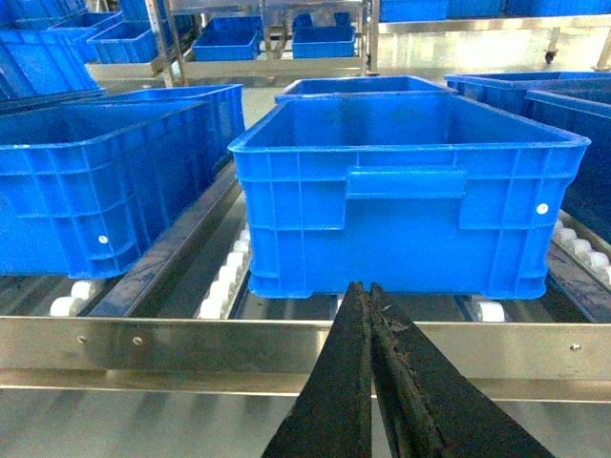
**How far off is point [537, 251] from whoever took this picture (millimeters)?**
356 millimeters.

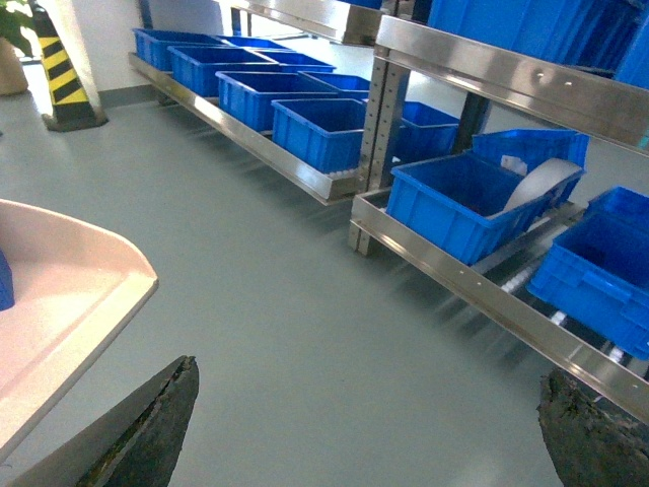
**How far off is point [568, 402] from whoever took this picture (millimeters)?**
89 millimeters.

